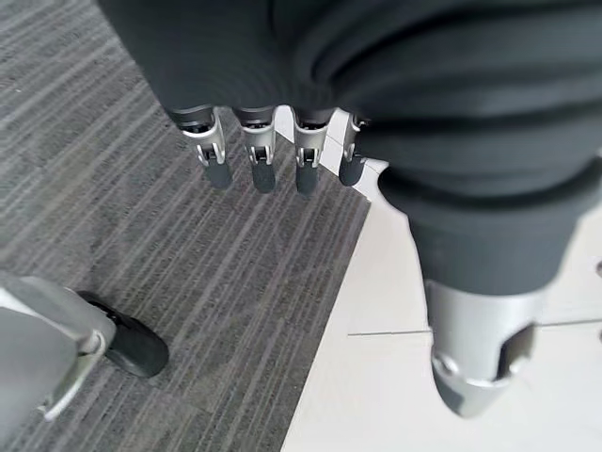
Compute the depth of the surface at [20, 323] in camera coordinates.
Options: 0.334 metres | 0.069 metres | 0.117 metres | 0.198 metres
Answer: 0.198 metres
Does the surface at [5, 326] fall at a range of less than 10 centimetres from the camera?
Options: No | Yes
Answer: No
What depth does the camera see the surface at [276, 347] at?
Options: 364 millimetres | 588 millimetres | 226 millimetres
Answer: 588 millimetres
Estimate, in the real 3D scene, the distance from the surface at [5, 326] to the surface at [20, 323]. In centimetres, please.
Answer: 1.5 centimetres
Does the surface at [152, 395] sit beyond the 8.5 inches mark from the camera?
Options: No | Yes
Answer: Yes
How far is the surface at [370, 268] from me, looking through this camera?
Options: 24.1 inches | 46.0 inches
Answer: 24.1 inches
